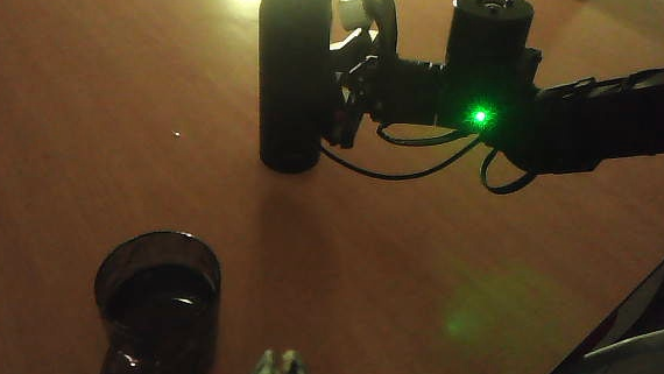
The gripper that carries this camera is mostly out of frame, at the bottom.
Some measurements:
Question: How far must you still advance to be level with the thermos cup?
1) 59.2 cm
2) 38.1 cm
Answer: 2

